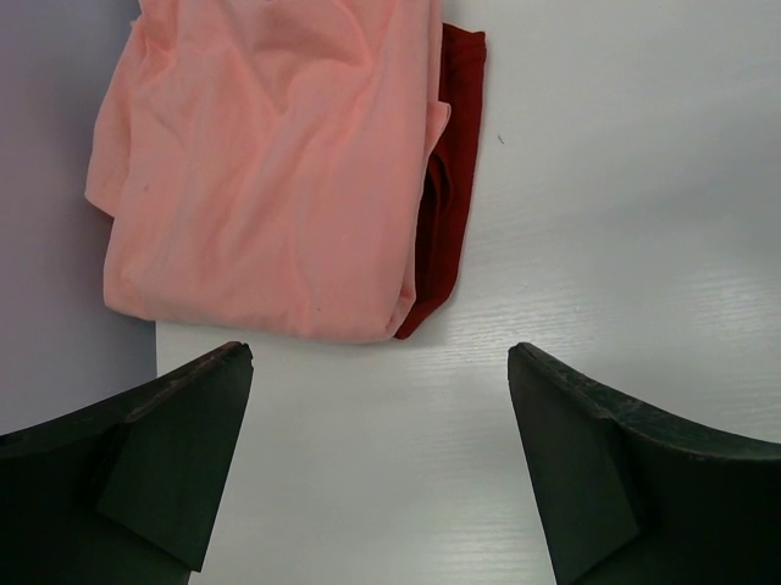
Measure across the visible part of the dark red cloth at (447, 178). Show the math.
Physical span: about 18.2 cm
Edge pixels: (425, 319), (470, 33)
Apparent span = sqrt((470 - 425)^2 + (319 - 33)^2) = 290 px
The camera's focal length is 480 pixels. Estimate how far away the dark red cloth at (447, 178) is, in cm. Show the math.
Distance = focal length * physical span / apparent span = 480 * 18.2 / 290 = 30.1 cm
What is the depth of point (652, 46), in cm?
27.3
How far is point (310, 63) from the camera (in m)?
0.294
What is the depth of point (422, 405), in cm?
29.2
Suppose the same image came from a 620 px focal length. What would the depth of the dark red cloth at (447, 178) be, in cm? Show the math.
Distance = focal length * physical span / apparent span = 620 * 18.2 / 290 = 38.9 cm
